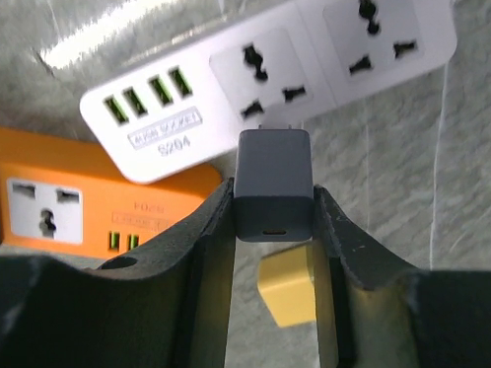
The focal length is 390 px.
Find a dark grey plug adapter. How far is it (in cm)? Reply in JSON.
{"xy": [272, 175], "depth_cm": 13.3}
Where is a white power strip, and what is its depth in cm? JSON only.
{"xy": [275, 66], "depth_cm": 15.9}
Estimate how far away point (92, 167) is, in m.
0.183
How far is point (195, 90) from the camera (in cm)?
16.2
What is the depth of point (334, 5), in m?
0.149
